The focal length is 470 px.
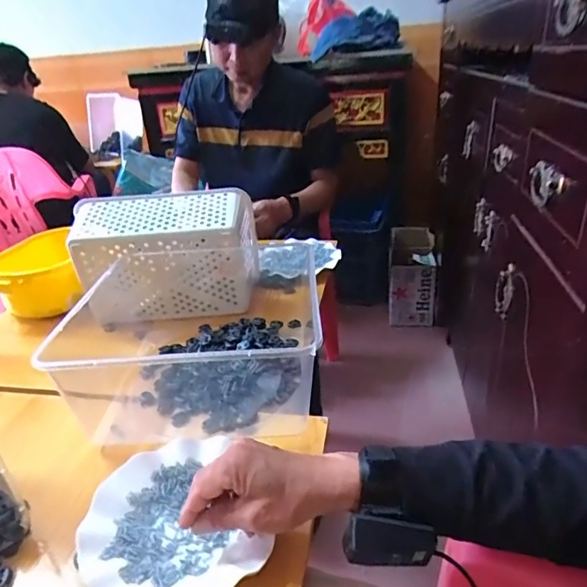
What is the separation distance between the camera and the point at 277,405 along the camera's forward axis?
2.004 ft

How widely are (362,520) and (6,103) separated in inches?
81.88

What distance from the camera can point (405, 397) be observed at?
4.431ft

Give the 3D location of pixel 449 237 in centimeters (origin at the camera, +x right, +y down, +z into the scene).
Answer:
(55.1, -20.0, 164.7)

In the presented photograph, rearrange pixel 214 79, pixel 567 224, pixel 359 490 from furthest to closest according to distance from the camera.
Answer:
pixel 214 79
pixel 567 224
pixel 359 490

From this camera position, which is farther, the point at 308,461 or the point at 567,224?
the point at 567,224

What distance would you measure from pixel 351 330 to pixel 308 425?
3.814 ft

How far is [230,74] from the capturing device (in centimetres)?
110.6

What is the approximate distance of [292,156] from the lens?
129.5 centimetres

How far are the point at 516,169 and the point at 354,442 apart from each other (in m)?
0.724

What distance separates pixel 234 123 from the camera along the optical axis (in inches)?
50.34

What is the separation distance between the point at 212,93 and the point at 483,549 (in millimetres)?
1176

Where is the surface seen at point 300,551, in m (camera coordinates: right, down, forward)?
(0.006, 0.228, 0.411)

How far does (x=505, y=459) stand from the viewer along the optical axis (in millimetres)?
389

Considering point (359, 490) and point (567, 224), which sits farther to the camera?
point (567, 224)

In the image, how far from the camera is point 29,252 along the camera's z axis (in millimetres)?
873

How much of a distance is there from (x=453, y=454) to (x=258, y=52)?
107.1 cm

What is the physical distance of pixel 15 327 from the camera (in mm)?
848

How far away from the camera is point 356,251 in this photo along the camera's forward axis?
1.651 meters

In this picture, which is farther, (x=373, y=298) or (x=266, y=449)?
(x=373, y=298)

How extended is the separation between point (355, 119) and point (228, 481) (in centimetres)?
147.6

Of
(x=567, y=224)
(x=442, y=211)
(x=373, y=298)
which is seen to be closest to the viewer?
(x=567, y=224)

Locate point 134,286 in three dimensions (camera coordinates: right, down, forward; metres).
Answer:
(-0.267, -0.012, 0.780)
